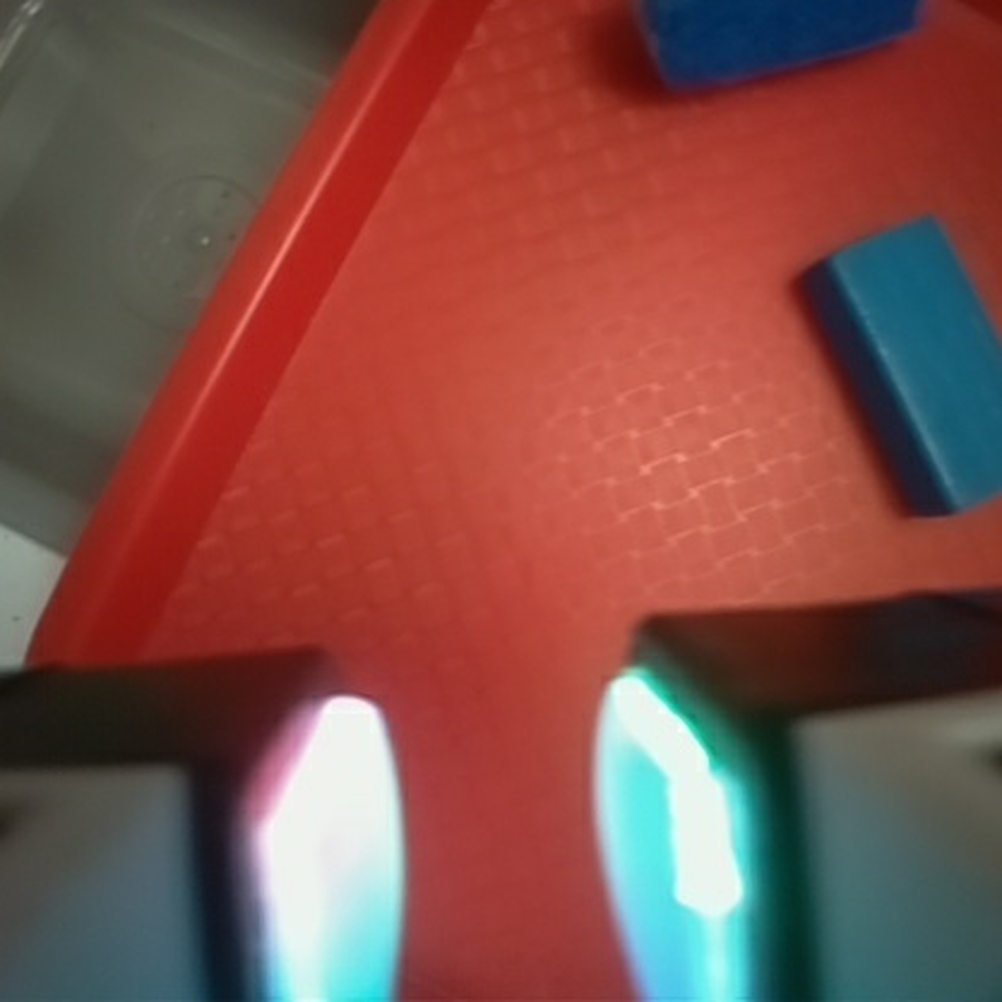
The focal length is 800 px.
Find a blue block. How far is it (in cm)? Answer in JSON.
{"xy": [914, 340], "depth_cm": 16.8}
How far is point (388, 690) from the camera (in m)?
0.172
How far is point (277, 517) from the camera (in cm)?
17.5
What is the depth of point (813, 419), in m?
0.182
